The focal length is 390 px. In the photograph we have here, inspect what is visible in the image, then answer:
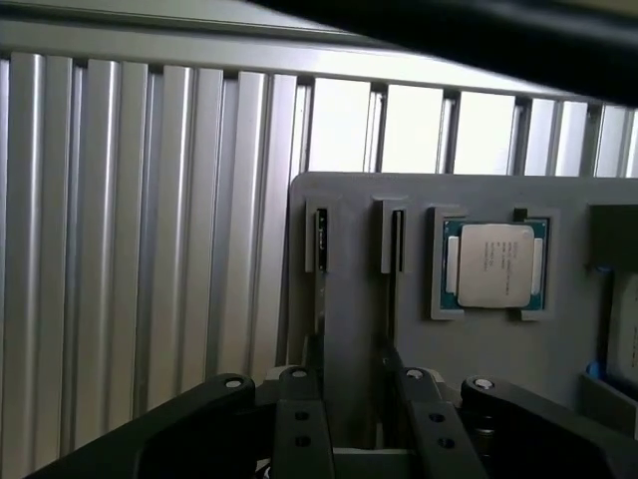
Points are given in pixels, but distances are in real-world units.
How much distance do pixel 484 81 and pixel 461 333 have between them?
5.46 inches

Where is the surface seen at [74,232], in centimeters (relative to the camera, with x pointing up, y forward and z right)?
(0.7, 21.5, -13.5)

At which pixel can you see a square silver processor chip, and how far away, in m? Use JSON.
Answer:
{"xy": [493, 265], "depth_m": 0.196}

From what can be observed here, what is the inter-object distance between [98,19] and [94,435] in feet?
0.754

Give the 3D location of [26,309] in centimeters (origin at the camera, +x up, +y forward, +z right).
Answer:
(-3.7, 21.6, -16.3)

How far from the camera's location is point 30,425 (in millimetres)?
220

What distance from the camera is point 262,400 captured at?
10.3 cm

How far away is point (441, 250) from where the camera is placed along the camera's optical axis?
19.8cm

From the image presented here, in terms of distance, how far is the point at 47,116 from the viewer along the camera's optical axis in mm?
209

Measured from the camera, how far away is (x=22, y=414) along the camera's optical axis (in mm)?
220

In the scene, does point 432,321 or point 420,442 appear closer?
point 420,442

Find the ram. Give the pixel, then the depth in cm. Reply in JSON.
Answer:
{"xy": [319, 260], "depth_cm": 18.7}

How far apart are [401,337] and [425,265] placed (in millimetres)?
41

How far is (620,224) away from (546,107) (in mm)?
74

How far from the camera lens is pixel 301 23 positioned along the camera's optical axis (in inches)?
8.14

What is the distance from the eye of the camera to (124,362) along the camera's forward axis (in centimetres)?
21.9

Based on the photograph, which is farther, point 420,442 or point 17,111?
point 17,111

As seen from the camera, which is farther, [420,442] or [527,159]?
[527,159]

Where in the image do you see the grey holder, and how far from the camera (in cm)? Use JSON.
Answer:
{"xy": [350, 298], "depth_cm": 21.1}

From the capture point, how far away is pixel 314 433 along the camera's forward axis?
0.268 ft
